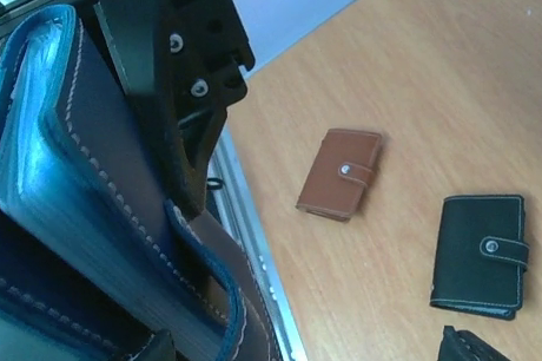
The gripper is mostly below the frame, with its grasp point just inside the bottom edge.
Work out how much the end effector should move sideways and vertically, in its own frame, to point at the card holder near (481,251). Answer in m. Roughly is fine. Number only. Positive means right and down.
0.15, 0.15
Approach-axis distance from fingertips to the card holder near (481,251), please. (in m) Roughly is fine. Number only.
0.27
